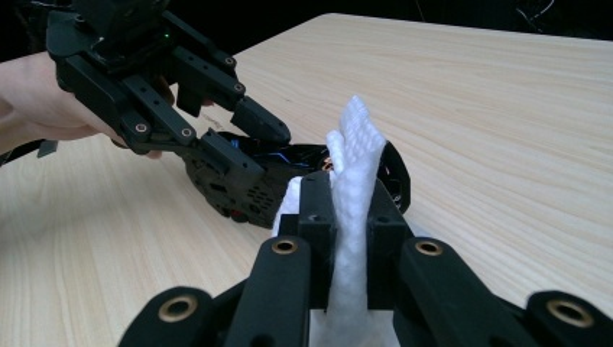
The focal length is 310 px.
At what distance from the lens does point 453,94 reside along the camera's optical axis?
0.302 m

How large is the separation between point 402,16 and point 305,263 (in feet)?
5.018

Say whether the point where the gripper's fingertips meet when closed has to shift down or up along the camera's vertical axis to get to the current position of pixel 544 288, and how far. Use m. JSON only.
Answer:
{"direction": "down", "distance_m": 0.049}

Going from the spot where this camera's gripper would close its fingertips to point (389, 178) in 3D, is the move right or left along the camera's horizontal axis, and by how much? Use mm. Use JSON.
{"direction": "right", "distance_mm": 34}

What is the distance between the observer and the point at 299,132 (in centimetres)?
31.1

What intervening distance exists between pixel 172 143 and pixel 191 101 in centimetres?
7.0

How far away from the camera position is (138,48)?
178 millimetres

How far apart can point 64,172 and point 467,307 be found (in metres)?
0.425

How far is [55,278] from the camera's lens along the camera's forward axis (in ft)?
0.768

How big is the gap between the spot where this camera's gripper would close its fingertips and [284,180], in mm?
71

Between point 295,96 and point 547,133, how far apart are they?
9.64 inches

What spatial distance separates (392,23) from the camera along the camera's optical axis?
486 millimetres

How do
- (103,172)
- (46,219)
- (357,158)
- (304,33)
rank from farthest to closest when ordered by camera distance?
(304,33), (103,172), (46,219), (357,158)

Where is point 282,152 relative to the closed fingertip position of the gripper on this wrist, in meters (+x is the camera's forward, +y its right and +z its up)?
(0.072, -0.022, 0.021)

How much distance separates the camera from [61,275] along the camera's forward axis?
0.234m

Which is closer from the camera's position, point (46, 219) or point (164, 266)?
point (164, 266)

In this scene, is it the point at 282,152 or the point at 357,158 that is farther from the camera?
the point at 282,152

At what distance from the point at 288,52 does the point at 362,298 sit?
46.3cm

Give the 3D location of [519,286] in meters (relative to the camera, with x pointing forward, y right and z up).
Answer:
(0.160, 0.110, -0.058)

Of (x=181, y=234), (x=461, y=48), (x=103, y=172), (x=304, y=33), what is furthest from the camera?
(x=304, y=33)

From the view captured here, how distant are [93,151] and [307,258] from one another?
0.406 metres

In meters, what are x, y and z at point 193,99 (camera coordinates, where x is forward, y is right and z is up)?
(0.223, -0.080, 0.054)

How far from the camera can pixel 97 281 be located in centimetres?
22.3

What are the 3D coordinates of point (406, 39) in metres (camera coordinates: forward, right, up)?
(0.426, 0.139, 0.184)

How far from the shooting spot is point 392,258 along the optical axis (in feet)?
0.251

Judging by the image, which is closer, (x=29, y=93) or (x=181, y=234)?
(x=29, y=93)

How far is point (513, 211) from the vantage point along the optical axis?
192mm
